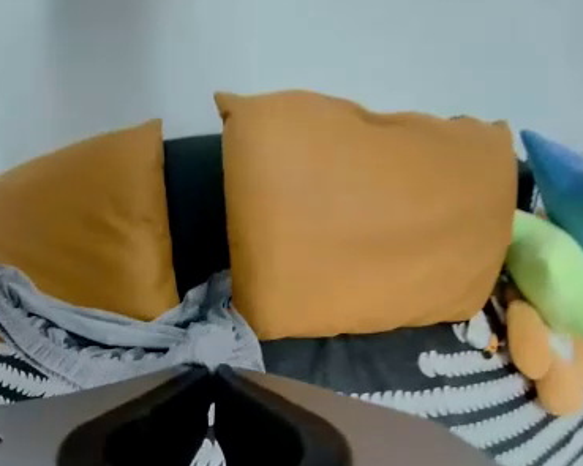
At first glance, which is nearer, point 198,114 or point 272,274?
point 272,274

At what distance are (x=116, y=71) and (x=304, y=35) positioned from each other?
0.336 m

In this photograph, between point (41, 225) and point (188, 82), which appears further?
point (188, 82)

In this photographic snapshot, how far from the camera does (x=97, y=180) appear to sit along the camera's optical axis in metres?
0.284

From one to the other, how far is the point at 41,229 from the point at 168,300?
254 millimetres

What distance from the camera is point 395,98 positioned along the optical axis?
0.440 meters

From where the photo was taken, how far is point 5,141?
0.291m

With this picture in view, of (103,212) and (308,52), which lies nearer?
(103,212)

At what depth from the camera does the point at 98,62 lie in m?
0.289

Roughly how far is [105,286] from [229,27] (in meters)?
0.473

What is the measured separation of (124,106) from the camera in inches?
13.80

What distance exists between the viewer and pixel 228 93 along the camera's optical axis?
29.5 centimetres

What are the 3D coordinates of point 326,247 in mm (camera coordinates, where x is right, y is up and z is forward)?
(46, -18, 326)

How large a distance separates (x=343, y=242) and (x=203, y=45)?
38.5cm

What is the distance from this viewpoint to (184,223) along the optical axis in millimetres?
396

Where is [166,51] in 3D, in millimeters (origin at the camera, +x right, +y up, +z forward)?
(-188, 320, 318)

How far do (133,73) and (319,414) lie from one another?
51.4 cm

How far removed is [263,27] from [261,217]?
317 millimetres

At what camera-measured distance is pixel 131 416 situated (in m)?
0.048

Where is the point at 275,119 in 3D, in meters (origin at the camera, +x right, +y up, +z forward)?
(-0.014, 0.145, 0.296)

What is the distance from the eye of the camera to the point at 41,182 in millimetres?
249
